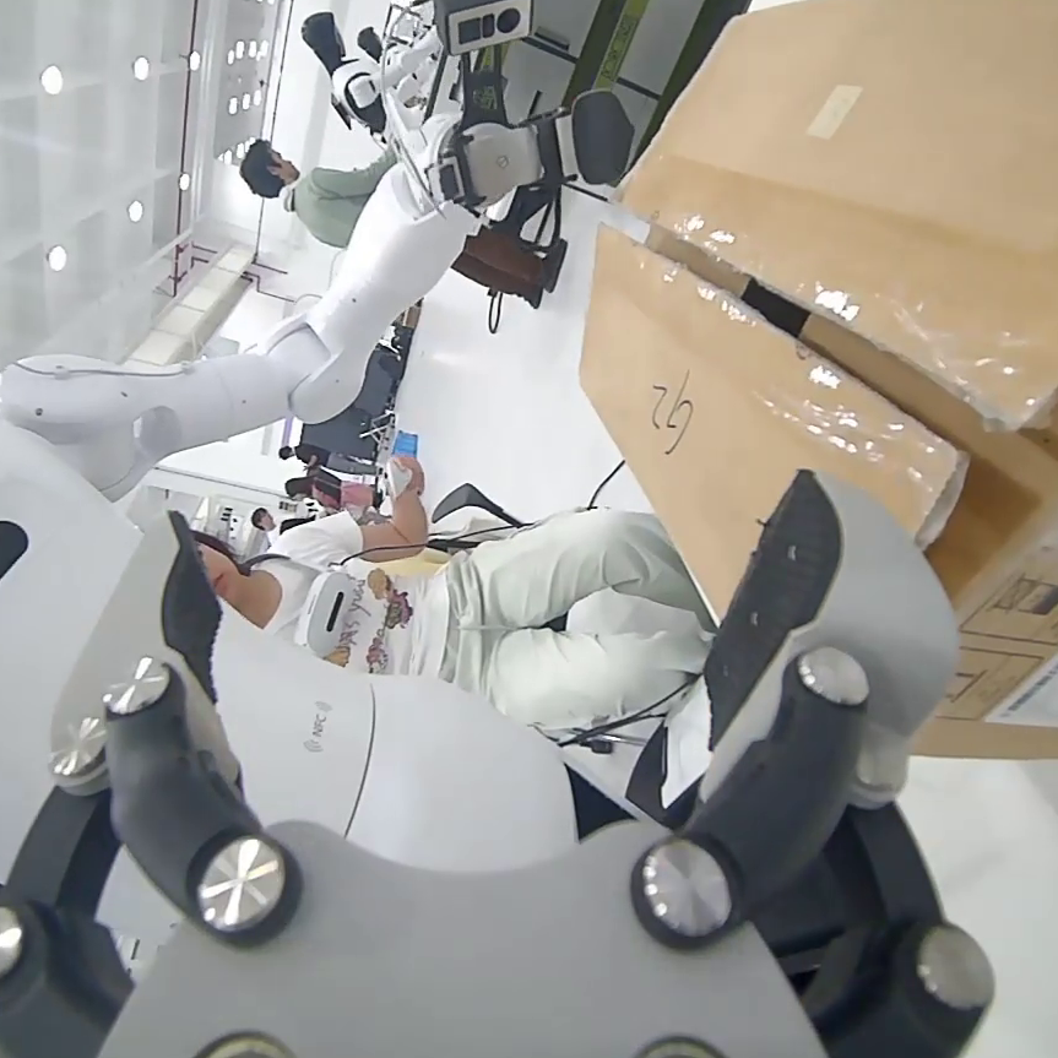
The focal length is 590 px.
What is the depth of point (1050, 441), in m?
0.132
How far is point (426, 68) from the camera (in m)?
0.446
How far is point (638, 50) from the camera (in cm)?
171.8
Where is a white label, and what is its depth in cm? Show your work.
Pixel: (847, 95)
Edge pixels: (816, 137), (852, 86)
Size in the image = √((852 − 816)² + (137 − 86)²) = 62 px
Physical size ≈ 2.2 cm
Depth = focal length × physical size ÷ size in the image = 590 × 2.2 ÷ 62 = 20.9 cm
